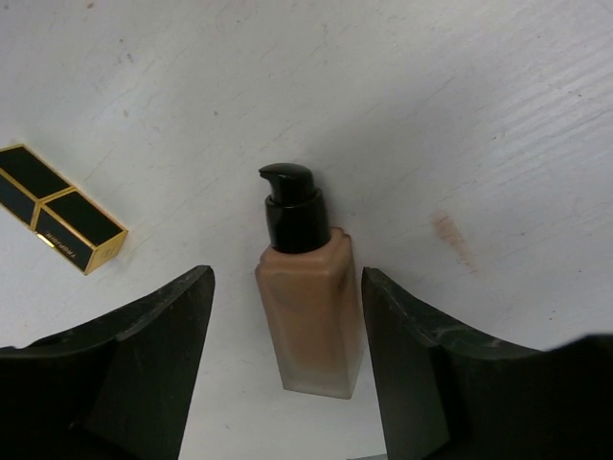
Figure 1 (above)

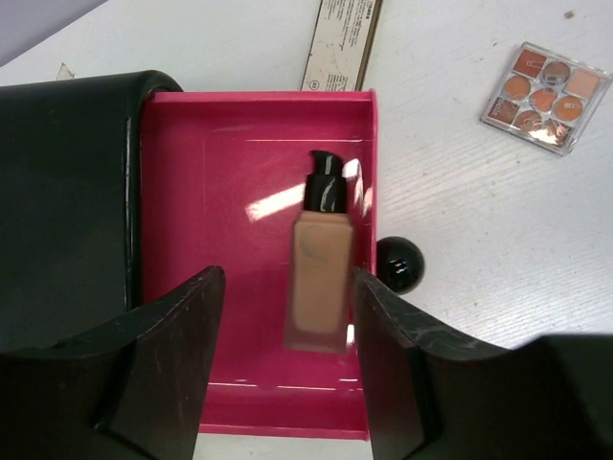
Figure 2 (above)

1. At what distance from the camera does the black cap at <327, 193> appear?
roughly 0.183 meters
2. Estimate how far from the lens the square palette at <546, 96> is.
roughly 0.290 meters
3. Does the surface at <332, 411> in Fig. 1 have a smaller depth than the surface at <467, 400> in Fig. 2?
no
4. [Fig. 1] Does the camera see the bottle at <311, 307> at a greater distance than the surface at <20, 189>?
no
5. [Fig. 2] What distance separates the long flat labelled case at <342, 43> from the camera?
roughly 0.319 meters
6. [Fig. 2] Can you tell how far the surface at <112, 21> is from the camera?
roughly 0.380 meters
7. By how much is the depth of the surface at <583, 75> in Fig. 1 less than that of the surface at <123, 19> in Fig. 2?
0.267 meters
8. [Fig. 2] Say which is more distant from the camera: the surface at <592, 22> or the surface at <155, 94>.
the surface at <592, 22>
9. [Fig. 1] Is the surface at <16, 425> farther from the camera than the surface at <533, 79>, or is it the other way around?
the surface at <533, 79>
